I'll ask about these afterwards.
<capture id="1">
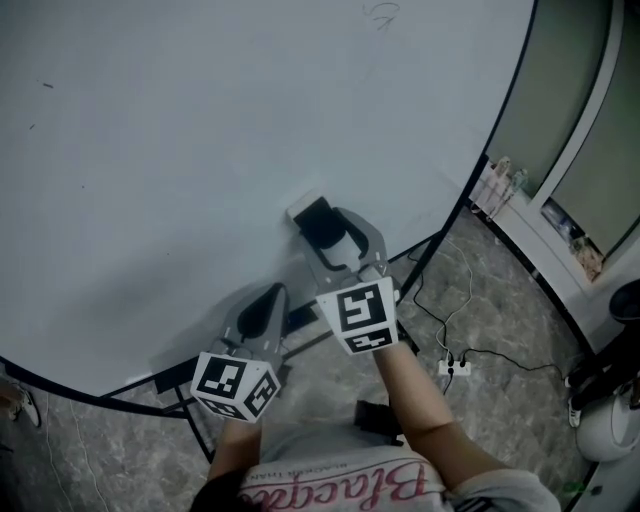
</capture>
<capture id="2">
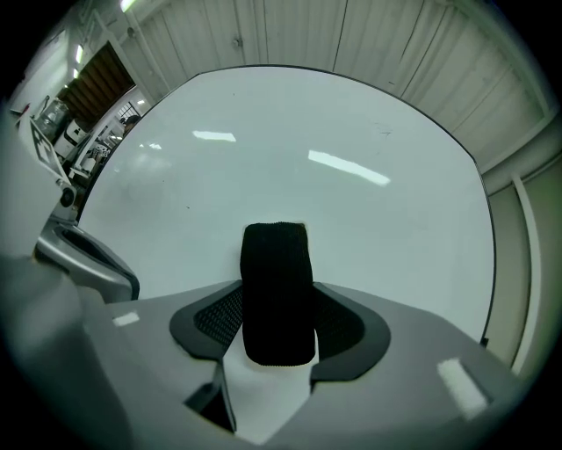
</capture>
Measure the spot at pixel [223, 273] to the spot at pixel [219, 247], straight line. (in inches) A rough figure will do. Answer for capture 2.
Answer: 1 inch
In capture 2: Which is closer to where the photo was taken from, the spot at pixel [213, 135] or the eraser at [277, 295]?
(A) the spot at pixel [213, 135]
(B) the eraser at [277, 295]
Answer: B
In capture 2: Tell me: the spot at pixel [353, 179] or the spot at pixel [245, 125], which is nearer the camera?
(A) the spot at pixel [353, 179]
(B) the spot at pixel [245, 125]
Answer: A
